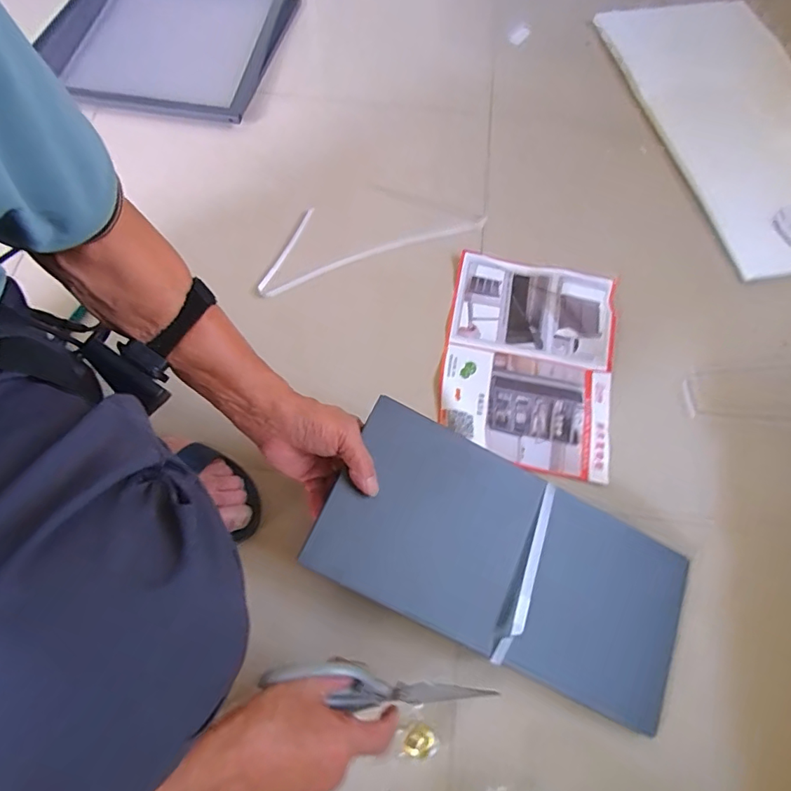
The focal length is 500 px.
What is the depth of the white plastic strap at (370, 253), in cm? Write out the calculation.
Opposite edges: (255, 290), (484, 217)
Actual span ≈ 33.0 cm
Span in the image = sqrt((484 - 255)^2 + (290 - 217)^2) = 240 px
Distance = focal length * actual span / span in the image = 500 * 33.0 / 240 = 68.8 cm
